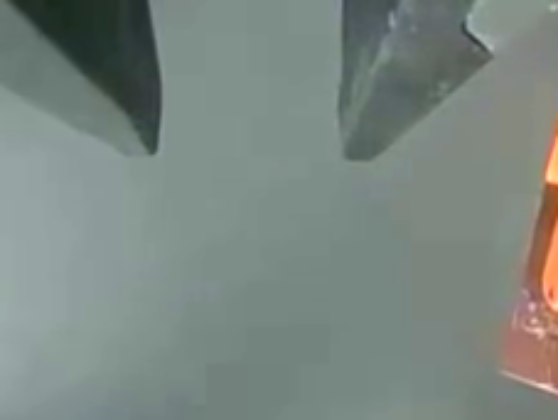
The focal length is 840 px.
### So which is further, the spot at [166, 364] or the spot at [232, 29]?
spot at [166, 364]

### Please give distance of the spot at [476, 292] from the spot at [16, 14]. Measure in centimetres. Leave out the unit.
24.2

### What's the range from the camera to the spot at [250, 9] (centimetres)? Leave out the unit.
25.3

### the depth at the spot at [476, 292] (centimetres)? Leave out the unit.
29.0

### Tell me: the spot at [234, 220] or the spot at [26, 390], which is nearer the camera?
spot at [234, 220]

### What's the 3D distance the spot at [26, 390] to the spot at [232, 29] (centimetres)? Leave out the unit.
22.0

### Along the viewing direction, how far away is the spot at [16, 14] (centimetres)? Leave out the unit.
7.0

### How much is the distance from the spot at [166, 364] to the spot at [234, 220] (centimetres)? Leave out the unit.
9.0

